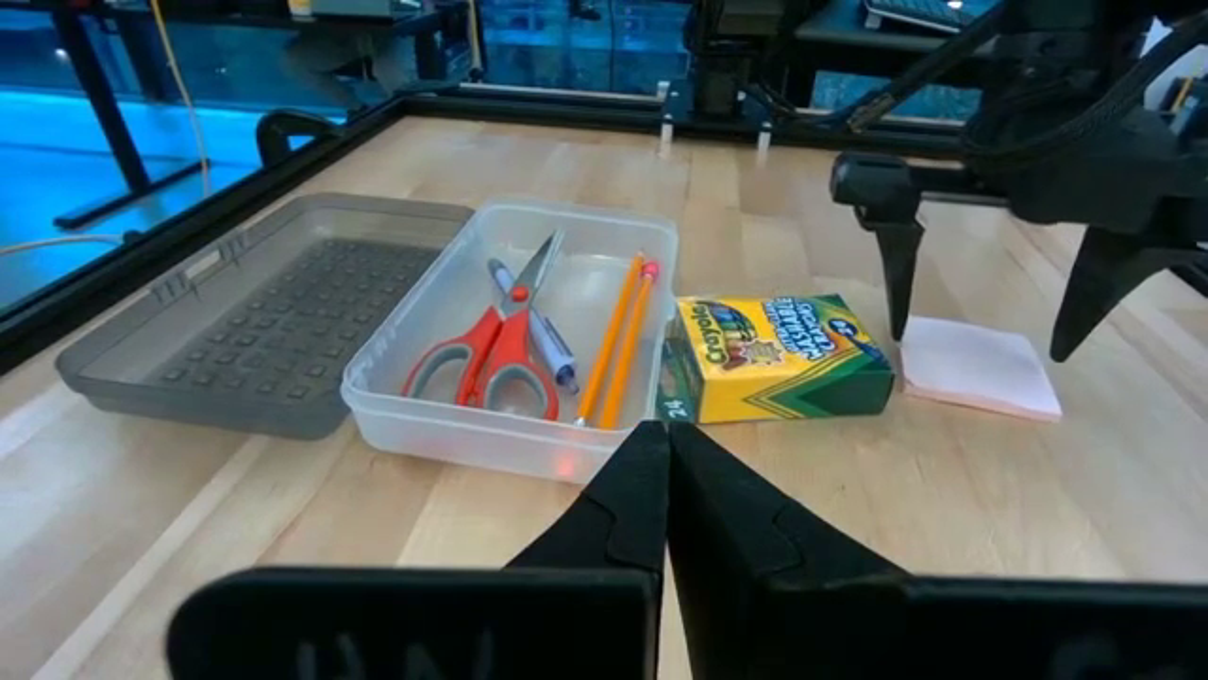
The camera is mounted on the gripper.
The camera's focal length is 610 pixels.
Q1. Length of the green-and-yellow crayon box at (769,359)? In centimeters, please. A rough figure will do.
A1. About 11 centimeters.

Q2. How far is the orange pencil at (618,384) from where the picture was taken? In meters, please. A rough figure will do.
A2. It's 0.31 meters away.

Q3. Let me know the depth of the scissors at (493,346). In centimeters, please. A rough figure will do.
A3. I'd say 33 centimeters.

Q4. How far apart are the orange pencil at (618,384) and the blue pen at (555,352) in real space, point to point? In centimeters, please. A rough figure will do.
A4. Approximately 4 centimeters.

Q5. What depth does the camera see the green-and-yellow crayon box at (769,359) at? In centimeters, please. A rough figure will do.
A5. Somewhere near 30 centimeters.

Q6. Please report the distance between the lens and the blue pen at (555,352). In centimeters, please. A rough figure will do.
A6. 32 centimeters or so.

